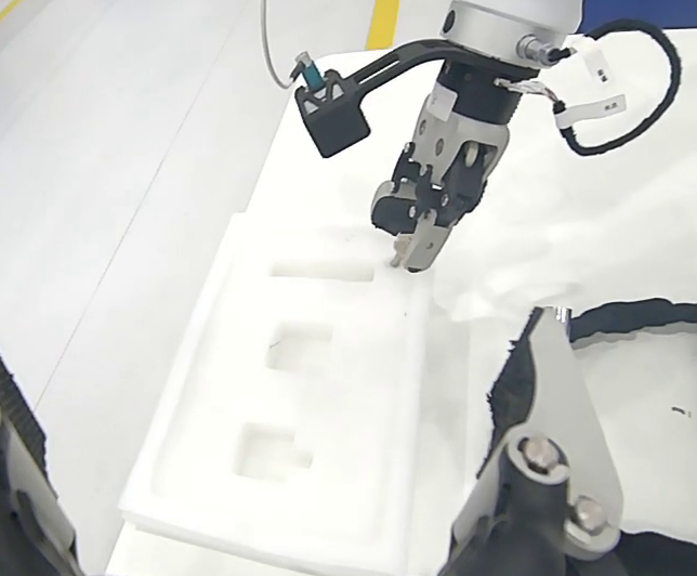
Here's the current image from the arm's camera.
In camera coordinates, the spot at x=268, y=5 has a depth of 91 inches.
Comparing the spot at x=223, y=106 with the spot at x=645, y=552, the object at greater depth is the spot at x=223, y=106.
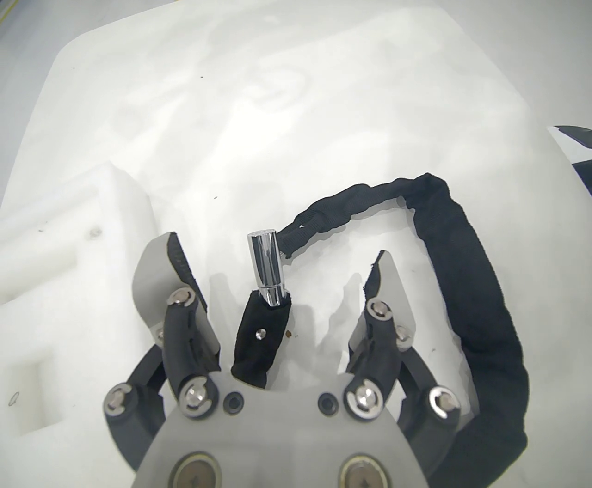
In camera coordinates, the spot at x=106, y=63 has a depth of 12 inches.
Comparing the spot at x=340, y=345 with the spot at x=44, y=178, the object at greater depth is the spot at x=44, y=178.
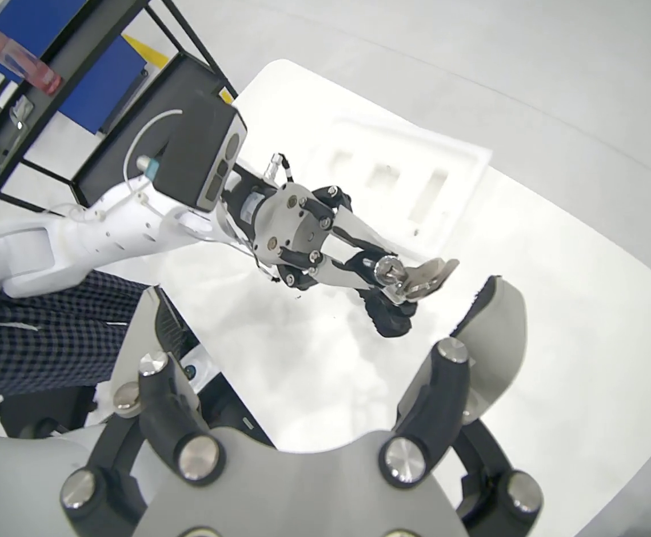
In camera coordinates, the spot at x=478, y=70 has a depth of 48 inches.
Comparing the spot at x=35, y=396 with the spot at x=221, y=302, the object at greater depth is the spot at x=35, y=396.
